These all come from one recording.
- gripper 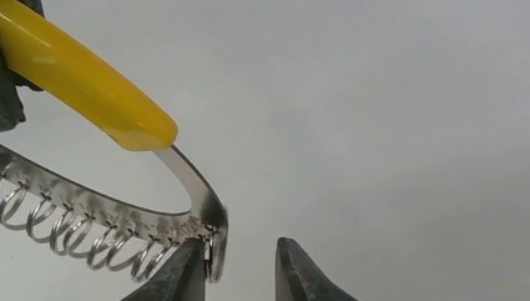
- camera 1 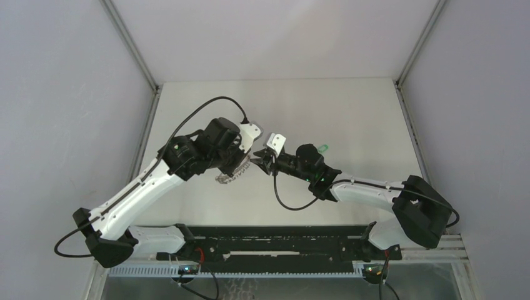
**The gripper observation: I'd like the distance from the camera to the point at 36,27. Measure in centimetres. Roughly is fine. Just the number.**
10

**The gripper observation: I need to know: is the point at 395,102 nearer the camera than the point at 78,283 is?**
No.

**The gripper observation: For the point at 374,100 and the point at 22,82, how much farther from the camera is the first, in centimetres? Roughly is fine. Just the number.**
37

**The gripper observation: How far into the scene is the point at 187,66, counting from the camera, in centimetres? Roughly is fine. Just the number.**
48

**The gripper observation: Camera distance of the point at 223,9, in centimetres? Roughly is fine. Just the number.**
54

